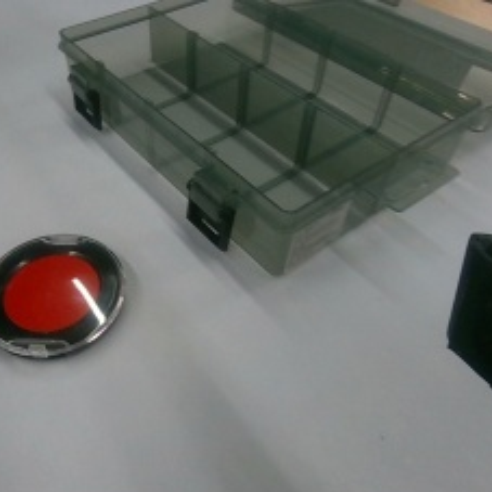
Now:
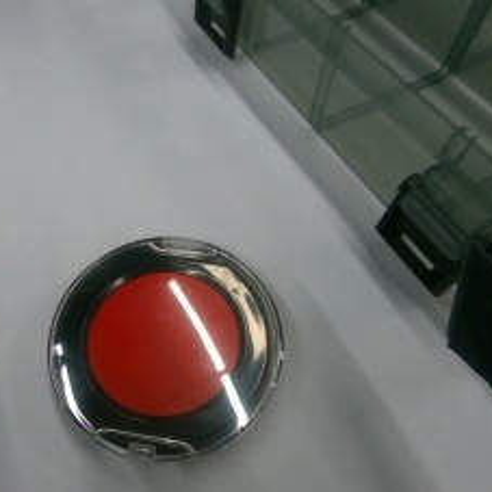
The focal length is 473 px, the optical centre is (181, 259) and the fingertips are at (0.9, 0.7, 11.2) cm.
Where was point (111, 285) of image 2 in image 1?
[18, 265]
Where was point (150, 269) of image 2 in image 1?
[44, 254]
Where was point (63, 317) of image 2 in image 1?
out of view
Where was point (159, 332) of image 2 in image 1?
[50, 288]
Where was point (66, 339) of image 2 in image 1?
out of view
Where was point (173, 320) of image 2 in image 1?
[59, 281]
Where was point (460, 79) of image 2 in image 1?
[249, 130]
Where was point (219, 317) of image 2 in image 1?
[88, 276]
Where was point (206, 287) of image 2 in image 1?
[80, 261]
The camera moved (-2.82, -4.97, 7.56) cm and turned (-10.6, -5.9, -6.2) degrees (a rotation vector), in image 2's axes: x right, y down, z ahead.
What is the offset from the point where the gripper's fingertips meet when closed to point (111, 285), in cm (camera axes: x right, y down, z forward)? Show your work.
Match in image 1: (18, 265)
Lens distortion: small
With the camera's turn undone = (18, 265) rotated by (10.6, 5.9, 6.2) degrees = (73, 163)
Disparity in y = 163 - 285 = -122 px
Pixels from centre = 163 - 259 = -96 px
Depth = (focal length * move down - pixels from centre * move ahead) / disparity = (473 * (-4.97) - (-96) * 7.56) / (-122) = (-2350.81 - (-725.76)) / (-122) = -1625.05 / (-122) = 13.3 cm
Right of the camera = (x - centre x) * depth / focal length = (111 - 181) * 13.3 / 473 = -2.0 cm
Down from the camera = (y - centre y) * depth / focal length = (285 - 259) * 13.3 / 473 = 0.7 cm
Offset = (right, down, depth) - fingertips = (-2.0, 0.7, 13.3) - (0.9, 0.7, 11.2) = (-2.9, 0.0, 2.1) cm
Would the fingertips close on that exact spot? no
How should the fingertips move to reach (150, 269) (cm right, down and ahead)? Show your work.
Match in image 1: (44, 254)
Lens distortion: small
With the camera's turn undone = (44, 254) rotated by (10.6, 5.9, 6.2) degrees = (99, 154)
Disparity in y = 154 - 269 = -115 px
Pixels from centre = 154 - 259 = -105 px
Depth = (focal length * move down - pixels from centre * move ahead) / disparity = (473 * (-4.97) - (-105) * 7.56) / (-115) = (-2350.81 - (-793.8)) / (-115) = -1557.01 / (-115) = 13.5 cm
Right of the camera = (x - centre x) * depth / focal length = (150 - 181) * 13.5 / 473 = -0.9 cm
Down from the camera = (y - centre y) * depth / focal length = (269 - 259) * 13.5 / 473 = 0.3 cm
Offset = (right, down, depth) - fingertips = (-0.9, 0.3, 13.5) - (0.9, 0.7, 11.2) = (-1.8, -0.4, 2.3) cm
Would the fingertips close on that exact spot? no
